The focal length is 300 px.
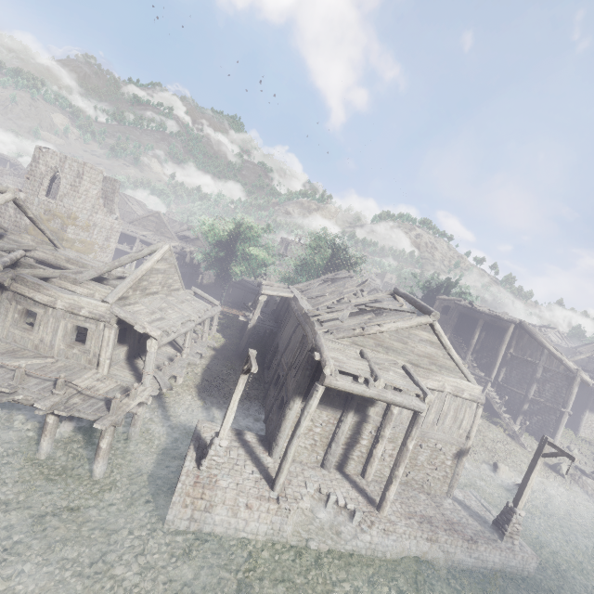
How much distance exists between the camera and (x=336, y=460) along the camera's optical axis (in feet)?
46.5

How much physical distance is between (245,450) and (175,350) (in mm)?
8495

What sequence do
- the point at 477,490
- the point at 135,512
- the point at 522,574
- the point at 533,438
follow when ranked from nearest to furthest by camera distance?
the point at 135,512 < the point at 522,574 < the point at 477,490 < the point at 533,438

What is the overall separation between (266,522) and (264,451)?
9.87 feet

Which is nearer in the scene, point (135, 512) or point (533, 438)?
point (135, 512)

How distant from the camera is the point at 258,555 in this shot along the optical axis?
33.3 ft

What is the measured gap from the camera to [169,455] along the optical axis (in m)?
13.2

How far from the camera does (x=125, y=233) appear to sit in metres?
39.6

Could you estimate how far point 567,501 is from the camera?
19203mm

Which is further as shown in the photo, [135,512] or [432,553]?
[432,553]

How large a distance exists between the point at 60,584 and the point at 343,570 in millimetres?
8651

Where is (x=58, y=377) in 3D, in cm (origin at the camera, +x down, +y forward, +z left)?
(303, 1121, 902)

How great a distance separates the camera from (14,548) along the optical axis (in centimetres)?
826

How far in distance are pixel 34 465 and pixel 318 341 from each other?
37.6 ft

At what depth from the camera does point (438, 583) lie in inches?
446

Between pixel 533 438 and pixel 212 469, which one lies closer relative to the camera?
pixel 212 469

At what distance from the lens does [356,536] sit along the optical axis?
11539mm

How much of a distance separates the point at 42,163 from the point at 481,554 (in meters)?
41.5

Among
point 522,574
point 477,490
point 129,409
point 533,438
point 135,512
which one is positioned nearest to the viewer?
point 135,512

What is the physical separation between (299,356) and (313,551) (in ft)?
24.6

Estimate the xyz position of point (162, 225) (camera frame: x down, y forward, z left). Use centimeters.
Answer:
(-1004, 4144, 1871)

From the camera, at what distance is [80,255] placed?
21.8 metres

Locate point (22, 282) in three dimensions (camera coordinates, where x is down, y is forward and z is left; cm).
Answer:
(-63, 1309, 1209)
